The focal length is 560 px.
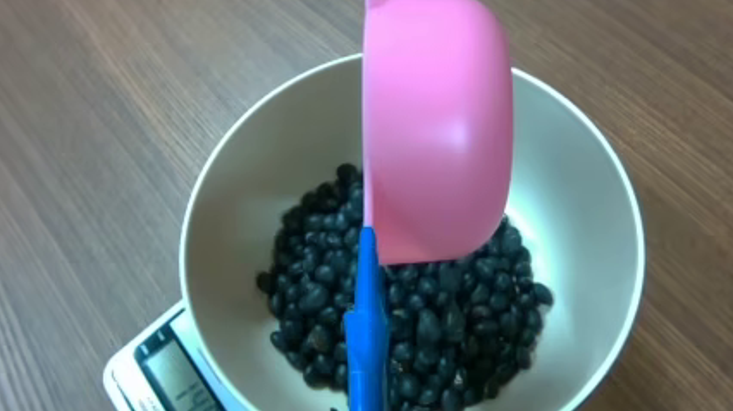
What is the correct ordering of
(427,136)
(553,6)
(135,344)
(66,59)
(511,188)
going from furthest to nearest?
(66,59) > (553,6) > (135,344) > (511,188) > (427,136)

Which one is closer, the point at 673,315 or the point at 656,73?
the point at 673,315

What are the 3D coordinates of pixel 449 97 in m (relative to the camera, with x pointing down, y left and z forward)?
(-0.023, -0.018, 0.122)

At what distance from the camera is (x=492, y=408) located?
0.218m

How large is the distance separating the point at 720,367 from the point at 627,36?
215mm

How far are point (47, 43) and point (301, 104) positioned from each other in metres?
0.275

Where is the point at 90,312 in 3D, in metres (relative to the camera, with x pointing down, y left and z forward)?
(0.060, 0.155, 0.313)

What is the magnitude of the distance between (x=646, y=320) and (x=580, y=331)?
0.088 m

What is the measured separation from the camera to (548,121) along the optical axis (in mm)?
228

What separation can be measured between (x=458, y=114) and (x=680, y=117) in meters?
0.272

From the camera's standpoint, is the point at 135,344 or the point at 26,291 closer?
the point at 135,344

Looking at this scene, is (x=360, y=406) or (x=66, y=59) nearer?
(x=360, y=406)

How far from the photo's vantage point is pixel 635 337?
0.898 ft

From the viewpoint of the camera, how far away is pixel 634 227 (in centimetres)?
19.3

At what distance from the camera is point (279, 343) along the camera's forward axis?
0.238 m

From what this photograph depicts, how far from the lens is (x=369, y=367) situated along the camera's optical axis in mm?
84

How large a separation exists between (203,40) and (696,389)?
14.61 inches

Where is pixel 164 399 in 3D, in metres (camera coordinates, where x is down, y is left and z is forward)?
(0.095, 0.099, 0.268)

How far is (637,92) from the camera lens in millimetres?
344

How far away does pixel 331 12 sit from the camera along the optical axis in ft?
1.320

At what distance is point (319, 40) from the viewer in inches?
15.39

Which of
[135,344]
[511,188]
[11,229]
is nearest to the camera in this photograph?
[511,188]

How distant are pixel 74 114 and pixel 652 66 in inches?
14.94
